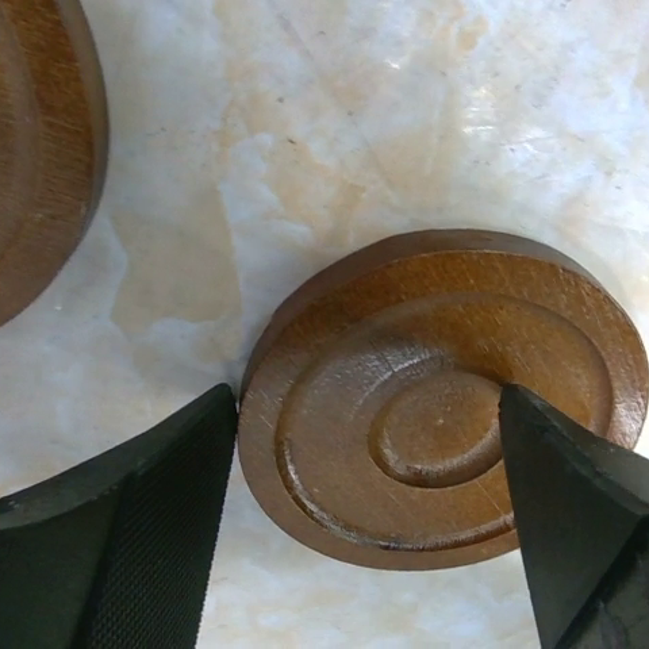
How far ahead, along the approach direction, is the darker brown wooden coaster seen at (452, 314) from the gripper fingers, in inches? 0.3 in.
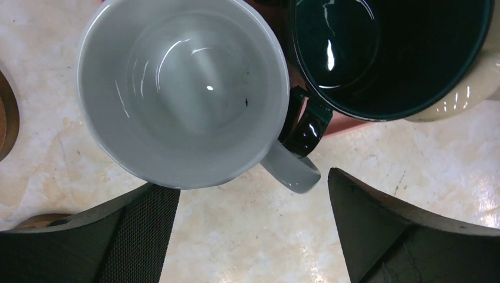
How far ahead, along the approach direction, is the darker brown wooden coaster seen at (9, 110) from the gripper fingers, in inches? 2.2 in.
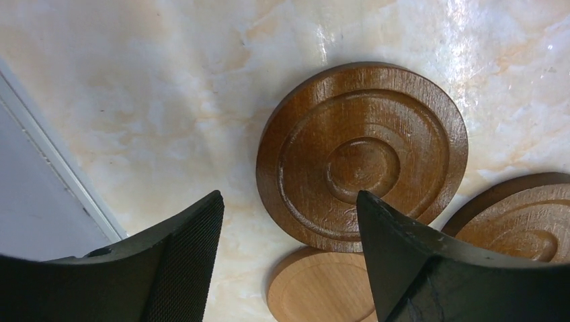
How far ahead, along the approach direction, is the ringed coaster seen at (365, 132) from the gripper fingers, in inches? 0.9 in.
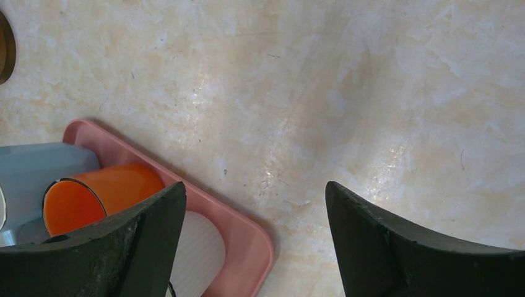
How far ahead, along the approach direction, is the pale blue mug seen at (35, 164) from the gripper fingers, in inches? 3.2 in.
